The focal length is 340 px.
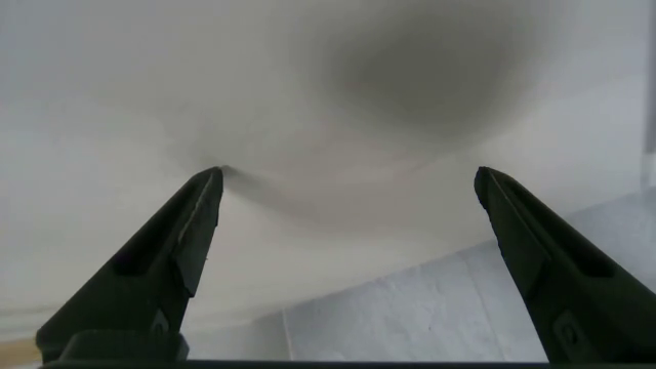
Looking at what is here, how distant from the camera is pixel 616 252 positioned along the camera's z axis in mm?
497

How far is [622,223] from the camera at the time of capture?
0.50 metres

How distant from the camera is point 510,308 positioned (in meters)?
0.59

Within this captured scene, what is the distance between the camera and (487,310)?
0.61m
